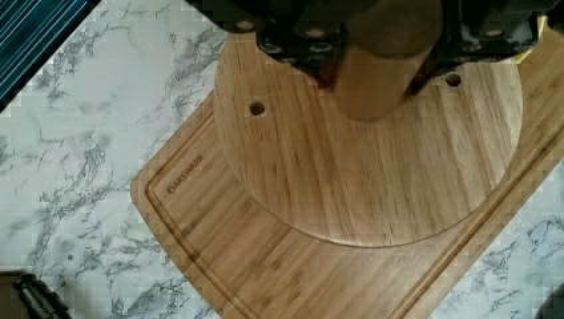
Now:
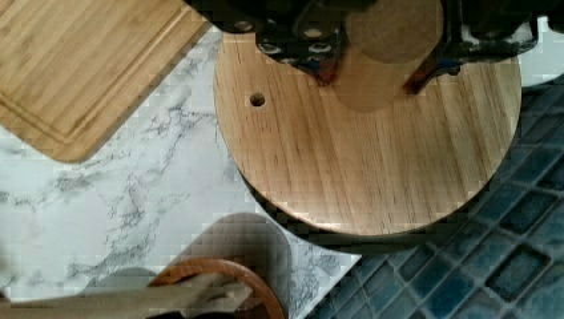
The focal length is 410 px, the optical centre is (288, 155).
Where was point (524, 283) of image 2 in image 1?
out of view
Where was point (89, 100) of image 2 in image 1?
out of view
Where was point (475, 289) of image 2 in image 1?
out of view
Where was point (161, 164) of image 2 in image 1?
out of view
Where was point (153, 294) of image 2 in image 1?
out of view
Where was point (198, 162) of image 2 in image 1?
out of view
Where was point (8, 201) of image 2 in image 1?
out of view
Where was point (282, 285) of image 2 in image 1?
out of view
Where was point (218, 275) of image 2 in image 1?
out of view
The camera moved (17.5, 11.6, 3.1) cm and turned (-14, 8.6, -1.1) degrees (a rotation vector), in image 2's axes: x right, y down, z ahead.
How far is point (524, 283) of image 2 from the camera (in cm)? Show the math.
In image 1: out of view, so can't triangulate
Depth ~ 20.6 cm
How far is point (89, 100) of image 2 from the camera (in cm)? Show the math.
In image 1: out of view, so can't triangulate
Depth ~ 35.7 cm
